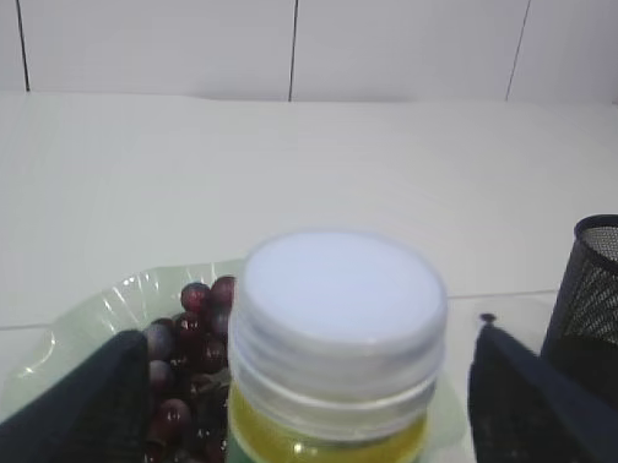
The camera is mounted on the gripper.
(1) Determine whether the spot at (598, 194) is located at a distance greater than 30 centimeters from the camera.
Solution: yes
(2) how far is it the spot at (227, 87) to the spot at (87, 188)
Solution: roughly 39.1 centimeters
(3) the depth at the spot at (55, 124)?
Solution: 76.6 centimeters, roughly.
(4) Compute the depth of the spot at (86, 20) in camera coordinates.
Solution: Its depth is about 85.1 centimeters.
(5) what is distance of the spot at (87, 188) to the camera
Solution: About 60.7 centimeters.
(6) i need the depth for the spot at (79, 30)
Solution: Roughly 85.6 centimeters.
